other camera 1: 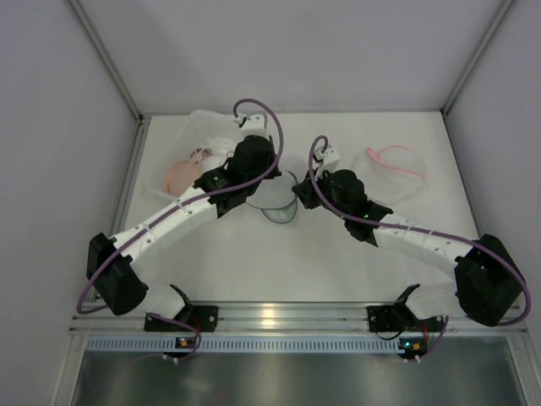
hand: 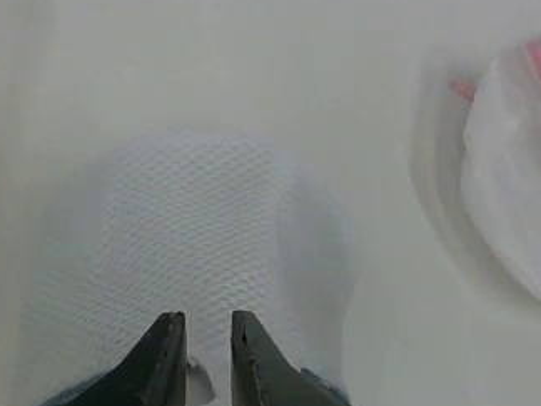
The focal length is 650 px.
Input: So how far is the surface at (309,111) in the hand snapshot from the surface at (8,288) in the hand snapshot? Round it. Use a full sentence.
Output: In the real scene, the surface at (309,111) in the hand snapshot and the surface at (8,288) in the hand snapshot are separated by 23 cm, point to point.
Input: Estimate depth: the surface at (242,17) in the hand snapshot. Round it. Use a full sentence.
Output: Relative to the camera, the surface at (242,17) in the hand snapshot sits at a depth of 47 cm.
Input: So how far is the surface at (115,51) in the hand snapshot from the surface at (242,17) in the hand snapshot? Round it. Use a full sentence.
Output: The direct distance between the surface at (115,51) in the hand snapshot and the surface at (242,17) in the hand snapshot works out to 10 cm.
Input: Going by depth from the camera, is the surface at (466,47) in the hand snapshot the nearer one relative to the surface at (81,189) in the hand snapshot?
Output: No.
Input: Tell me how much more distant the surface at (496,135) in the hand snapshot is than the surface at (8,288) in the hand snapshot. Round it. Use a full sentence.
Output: The range offset of the surface at (496,135) in the hand snapshot beyond the surface at (8,288) in the hand snapshot is 10 cm.
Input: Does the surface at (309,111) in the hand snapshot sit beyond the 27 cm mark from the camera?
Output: Yes.
